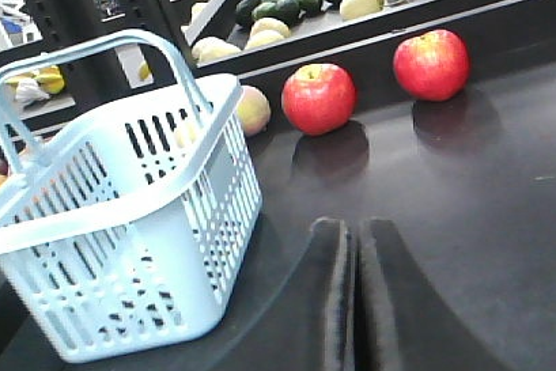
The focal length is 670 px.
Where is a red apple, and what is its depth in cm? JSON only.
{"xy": [320, 95], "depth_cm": 85.6}
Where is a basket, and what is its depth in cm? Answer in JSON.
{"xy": [117, 224], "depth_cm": 49.7}
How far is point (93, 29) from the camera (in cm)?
105.2
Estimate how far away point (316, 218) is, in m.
0.703
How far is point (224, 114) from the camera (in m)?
0.642
